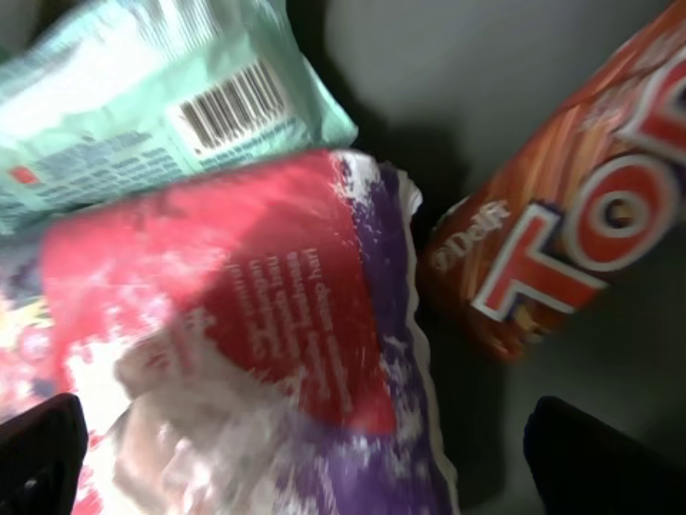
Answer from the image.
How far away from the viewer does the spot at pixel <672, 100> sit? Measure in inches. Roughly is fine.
The camera is 5in from the spot at pixel <672, 100>.

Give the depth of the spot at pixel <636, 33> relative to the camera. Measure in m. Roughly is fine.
Its depth is about 0.14m.

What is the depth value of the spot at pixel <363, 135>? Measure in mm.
The camera is 145mm from the spot at pixel <363, 135>.

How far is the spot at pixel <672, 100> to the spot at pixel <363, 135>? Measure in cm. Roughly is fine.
Just about 8cm.

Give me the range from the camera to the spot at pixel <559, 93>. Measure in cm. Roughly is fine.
Depth: 14cm.

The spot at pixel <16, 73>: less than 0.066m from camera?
no

